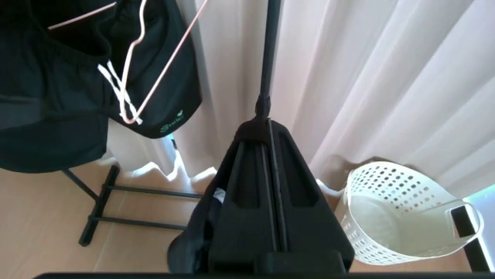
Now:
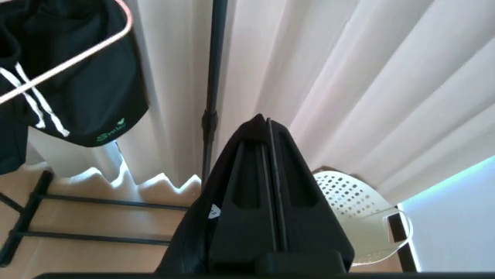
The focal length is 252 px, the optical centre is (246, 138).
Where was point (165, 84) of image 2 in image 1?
[217, 78]
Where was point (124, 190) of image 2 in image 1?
[178, 182]
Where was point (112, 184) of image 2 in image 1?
[168, 177]
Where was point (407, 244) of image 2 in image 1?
[476, 239]
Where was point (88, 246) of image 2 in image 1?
[150, 232]
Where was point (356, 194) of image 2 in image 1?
[413, 187]
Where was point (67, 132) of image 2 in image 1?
[141, 121]
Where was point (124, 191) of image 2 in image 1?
[178, 183]
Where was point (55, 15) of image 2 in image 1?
[131, 19]
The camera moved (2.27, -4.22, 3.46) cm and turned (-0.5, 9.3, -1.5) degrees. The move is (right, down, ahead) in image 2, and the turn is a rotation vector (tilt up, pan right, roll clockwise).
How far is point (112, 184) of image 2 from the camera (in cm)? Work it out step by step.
In image 1: (168, 177)
Lens distortion: small
Without the rotation = (168, 177) rotated by (0.5, -9.3, 1.5) degrees = (119, 175)
Shift in y = 175 - 184 = -9 px, too small to triangulate
Depth: about 123.2 cm
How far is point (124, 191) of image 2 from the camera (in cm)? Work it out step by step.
In image 1: (178, 183)
Lens distortion: small
Without the rotation = (178, 183) rotated by (0.5, -9.3, 1.5) degrees = (131, 181)
Shift in y = 181 - 191 = -10 px
Pixels from centre = 181 - 138 = 43 px
Depth = (focal length * move down - pixels from centre * move ahead) / shift = (252 * (-4.22) - 43 * 3.46) / (-10) = (-1063.44 - 148.78) / (-10) = -1212.22 / (-10) = 121.2 cm
